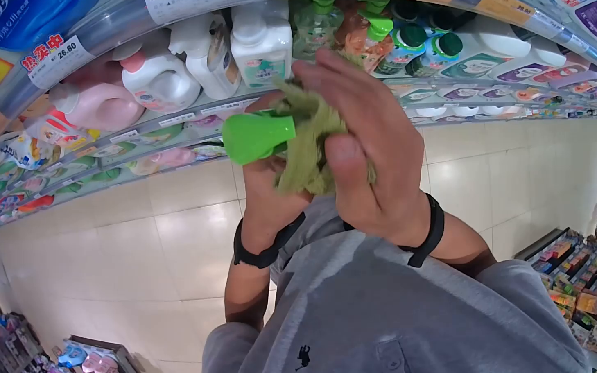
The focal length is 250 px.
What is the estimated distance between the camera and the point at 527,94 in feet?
2.626

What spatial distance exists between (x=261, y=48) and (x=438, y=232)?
0.330 m

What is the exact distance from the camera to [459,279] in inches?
9.17

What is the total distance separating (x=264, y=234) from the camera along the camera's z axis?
25.7 centimetres

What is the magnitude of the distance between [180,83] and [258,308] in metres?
0.409

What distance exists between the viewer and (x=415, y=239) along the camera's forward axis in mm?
202

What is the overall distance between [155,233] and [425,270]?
1.657 meters

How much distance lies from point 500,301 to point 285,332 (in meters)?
0.241

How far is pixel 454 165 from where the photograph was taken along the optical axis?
154.5cm

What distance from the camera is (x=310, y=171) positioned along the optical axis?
5.59 inches

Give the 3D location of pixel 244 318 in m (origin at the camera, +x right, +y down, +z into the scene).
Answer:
(-0.088, 0.201, 0.343)

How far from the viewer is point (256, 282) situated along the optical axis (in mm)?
314

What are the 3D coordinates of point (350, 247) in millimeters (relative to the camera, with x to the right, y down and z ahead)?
(74, 87, 347)

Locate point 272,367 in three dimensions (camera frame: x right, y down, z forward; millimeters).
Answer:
(-33, 182, 207)

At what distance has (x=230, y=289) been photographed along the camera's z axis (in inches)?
13.14

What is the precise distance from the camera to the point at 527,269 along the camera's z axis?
0.215 m
